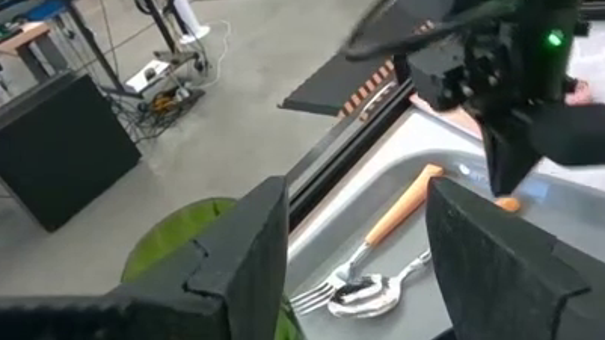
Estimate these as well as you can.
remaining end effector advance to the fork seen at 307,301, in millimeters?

258 mm from the fingertips.

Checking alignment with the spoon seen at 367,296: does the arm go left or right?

Hmm, right.

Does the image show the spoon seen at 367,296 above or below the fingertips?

In the image, the spoon seen at 367,296 is below the fingertips.

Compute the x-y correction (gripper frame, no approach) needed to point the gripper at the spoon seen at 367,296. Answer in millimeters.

The sideways and vertical offset from the gripper's axis to the spoon seen at 367,296 is 35 mm to the right and 237 mm down.

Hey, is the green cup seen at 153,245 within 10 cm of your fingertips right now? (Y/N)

N.

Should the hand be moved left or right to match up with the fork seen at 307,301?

The fork seen at 307,301? left.

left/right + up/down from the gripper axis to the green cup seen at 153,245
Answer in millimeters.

The gripper should go 114 mm to the left and 132 mm down.

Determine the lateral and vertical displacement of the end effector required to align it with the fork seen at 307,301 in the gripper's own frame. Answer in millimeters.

In the gripper's own frame, pointing the fingers straight at the fork seen at 307,301 calls for a shift of 17 mm to the left and 254 mm down.

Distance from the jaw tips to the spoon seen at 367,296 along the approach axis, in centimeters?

That'd be 24.4 cm.

